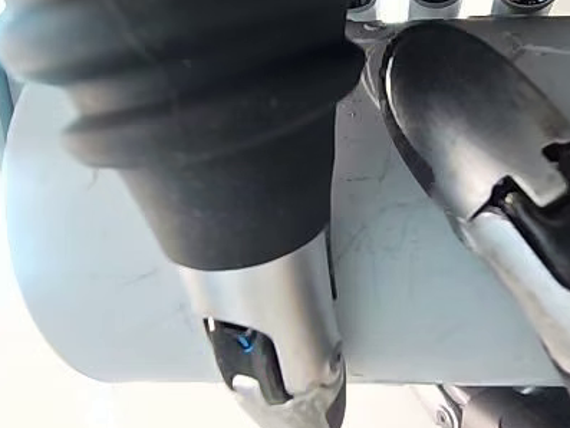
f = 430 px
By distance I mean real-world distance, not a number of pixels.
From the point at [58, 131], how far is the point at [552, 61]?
0.098 m.

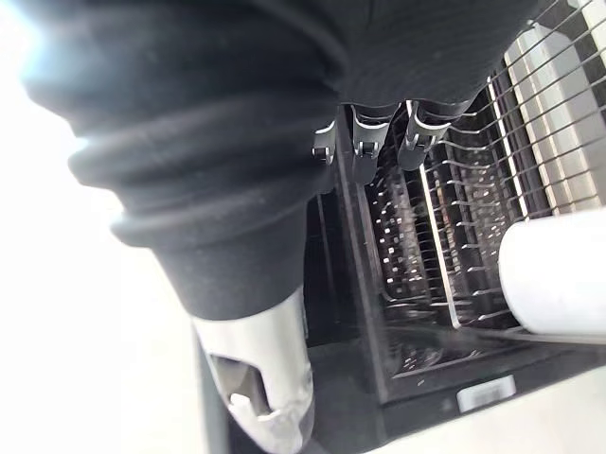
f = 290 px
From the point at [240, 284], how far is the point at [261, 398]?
0.037 m.

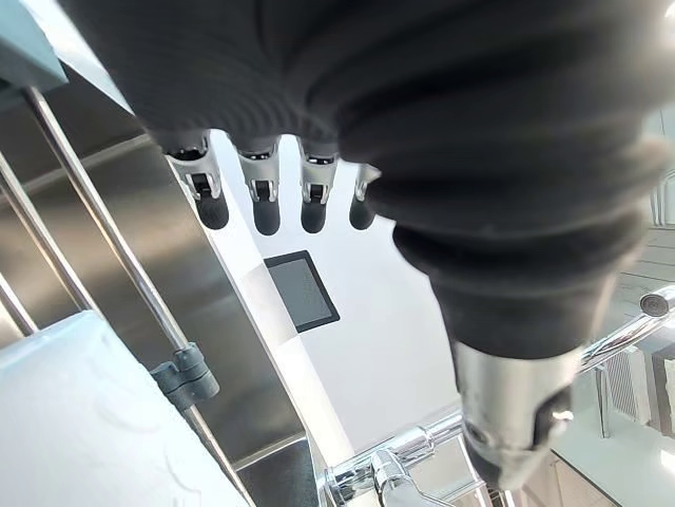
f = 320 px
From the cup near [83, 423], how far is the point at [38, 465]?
0.020 m.

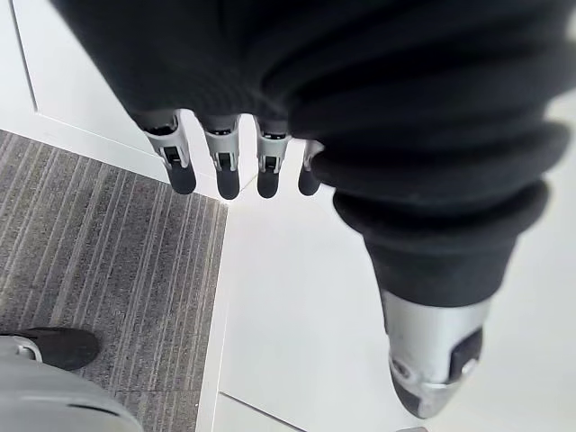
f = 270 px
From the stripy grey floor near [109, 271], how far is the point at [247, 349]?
0.318 m.

